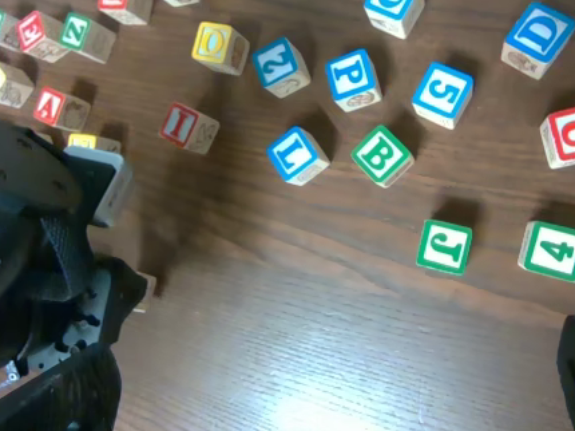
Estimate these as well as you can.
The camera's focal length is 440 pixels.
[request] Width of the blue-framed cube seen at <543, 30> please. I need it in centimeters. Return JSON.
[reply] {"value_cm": 3.1}
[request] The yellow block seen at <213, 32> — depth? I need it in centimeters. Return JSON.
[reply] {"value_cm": 33.4}
